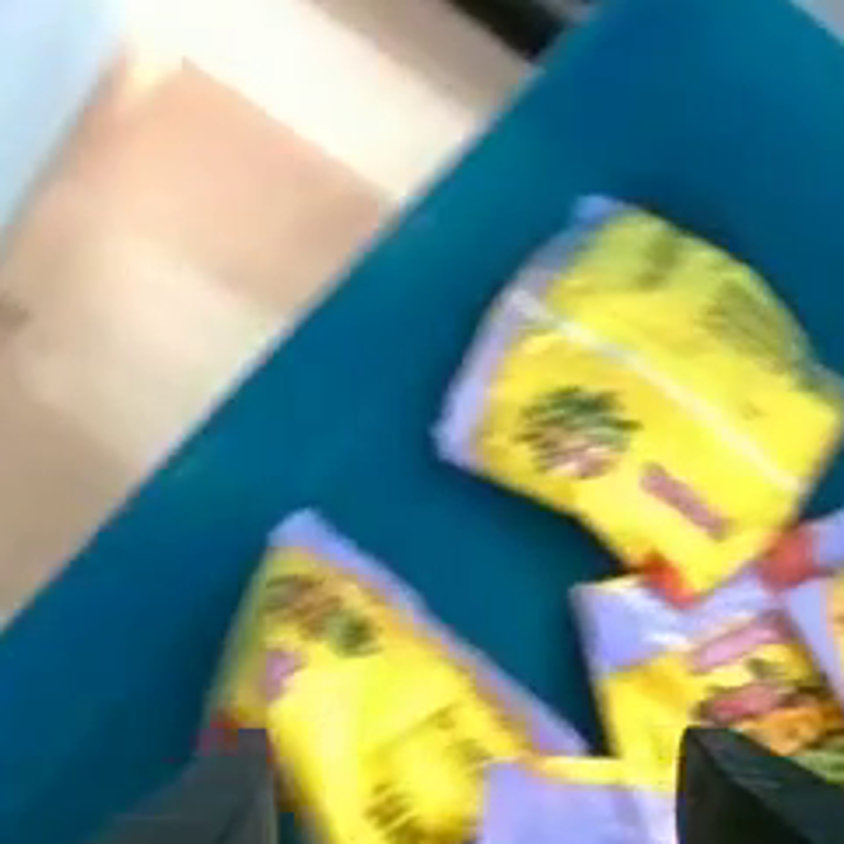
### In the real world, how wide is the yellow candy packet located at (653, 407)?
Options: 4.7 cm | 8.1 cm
8.1 cm

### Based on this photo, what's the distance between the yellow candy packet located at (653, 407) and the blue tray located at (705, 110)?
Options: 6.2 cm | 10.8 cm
6.2 cm

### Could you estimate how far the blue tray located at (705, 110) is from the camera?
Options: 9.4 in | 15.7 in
9.4 in

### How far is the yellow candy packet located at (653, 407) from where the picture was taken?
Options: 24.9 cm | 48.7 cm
24.9 cm

